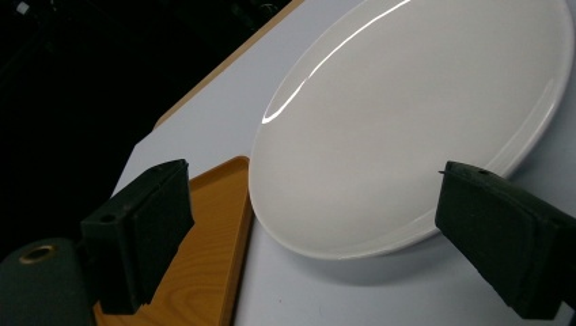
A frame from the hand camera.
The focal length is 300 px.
[INFO] the plate near (409, 122) minus the spot at (529, 277) depth: 0.10 m
[INFO] the spot at (18, 59) minus the spot at (488, 29) depth: 0.99 m
[INFO] the spot at (182, 90) minus the spot at (510, 57) depth: 1.38 m
[INFO] the spot at (257, 21) minus the spot at (194, 313) depth: 1.50 m
[INFO] est. distance the spot at (510, 57) to the spot at (257, 21): 1.79 m
[INFO] 3D dist the plate near (409, 122) to the spot at (18, 59): 1.55 m
[INFO] Euclidean the spot at (488, 29)–the spot at (182, 90): 1.54 m
